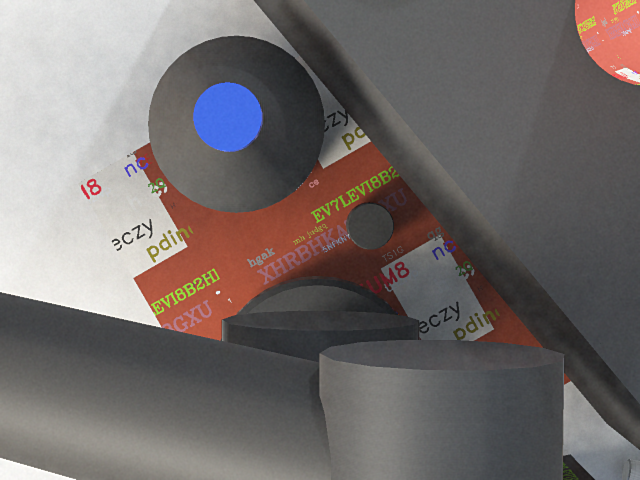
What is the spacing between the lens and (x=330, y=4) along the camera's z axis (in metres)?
0.60

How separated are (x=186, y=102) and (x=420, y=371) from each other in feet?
0.59

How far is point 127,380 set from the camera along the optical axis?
2.049ft

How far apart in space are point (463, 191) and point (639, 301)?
0.09 m

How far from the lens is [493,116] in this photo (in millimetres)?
606

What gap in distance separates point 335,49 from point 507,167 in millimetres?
103

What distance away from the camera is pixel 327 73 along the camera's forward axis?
0.80 meters

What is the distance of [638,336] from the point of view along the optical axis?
61.1 centimetres

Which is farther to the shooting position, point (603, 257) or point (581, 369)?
point (581, 369)

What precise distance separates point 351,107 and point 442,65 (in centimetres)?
23.3

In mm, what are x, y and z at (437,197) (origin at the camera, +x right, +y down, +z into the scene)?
(66, -24, 761)

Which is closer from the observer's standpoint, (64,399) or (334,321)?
(64,399)

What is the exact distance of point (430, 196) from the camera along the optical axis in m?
0.80

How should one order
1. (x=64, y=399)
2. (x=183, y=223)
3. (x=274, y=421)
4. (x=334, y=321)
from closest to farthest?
1. (x=274, y=421)
2. (x=64, y=399)
3. (x=334, y=321)
4. (x=183, y=223)

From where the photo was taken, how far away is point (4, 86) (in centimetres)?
90.4

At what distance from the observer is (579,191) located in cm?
60.8

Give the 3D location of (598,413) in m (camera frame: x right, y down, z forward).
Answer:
(0.188, 0.117, 0.913)
